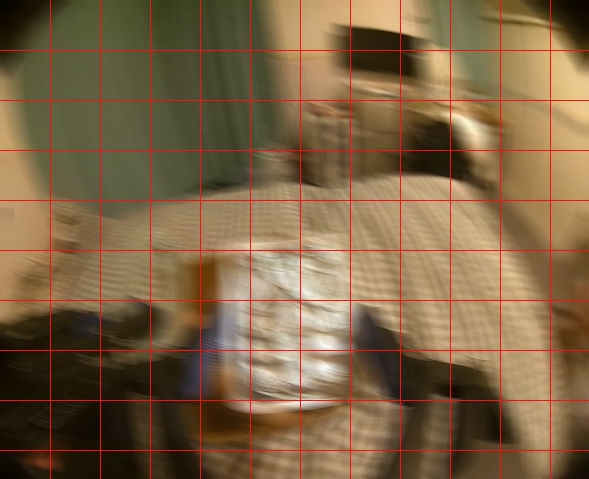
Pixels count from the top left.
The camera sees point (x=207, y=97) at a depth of 176.7 cm.
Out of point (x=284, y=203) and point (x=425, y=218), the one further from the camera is point (x=284, y=203).
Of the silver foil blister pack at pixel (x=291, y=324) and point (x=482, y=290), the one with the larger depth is point (x=482, y=290).
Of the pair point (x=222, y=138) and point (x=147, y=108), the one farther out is point (x=222, y=138).
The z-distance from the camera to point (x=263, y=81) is 169.5 cm.
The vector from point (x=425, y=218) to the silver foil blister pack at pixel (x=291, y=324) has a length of 43.3 cm.
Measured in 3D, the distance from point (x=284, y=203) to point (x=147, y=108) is 169.4 cm.
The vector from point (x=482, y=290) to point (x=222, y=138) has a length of 240.2 cm.
